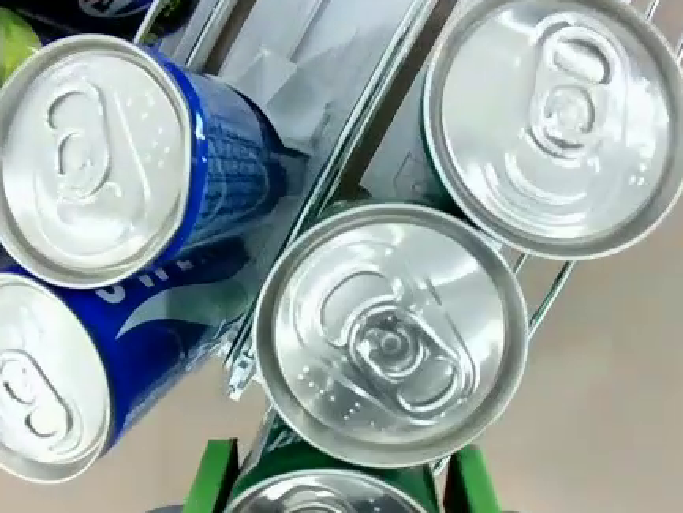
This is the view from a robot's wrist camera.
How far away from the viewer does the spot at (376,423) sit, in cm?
10.8 cm
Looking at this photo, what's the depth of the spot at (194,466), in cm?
27.1 cm
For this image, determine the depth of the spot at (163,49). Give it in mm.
228 mm
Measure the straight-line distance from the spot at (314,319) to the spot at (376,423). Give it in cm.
2.4 cm
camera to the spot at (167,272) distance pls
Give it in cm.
15.1 cm
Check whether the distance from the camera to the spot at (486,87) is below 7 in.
yes
